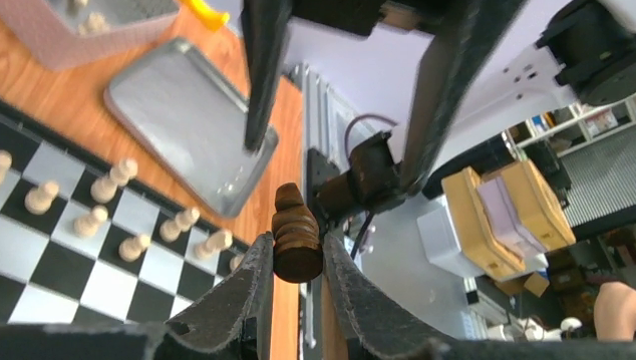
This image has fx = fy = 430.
the point at (x=416, y=277) z distance from camera:
30.4 inches.
the point at (x=121, y=268) distance from viewpoint:
12.9 inches.
the point at (x=558, y=182) camera range:
155.9 inches.
line length the point at (x=589, y=38) to the point at (x=537, y=15):
12.6 inches.
camera range to the point at (x=589, y=38):
16.2 inches.
the point at (x=53, y=303) distance from viewpoint:
11.0 inches.
the point at (x=537, y=15) depth (from camera):
27.3 inches.
sensor-to-point at (x=90, y=137) distance:
15.1 inches.
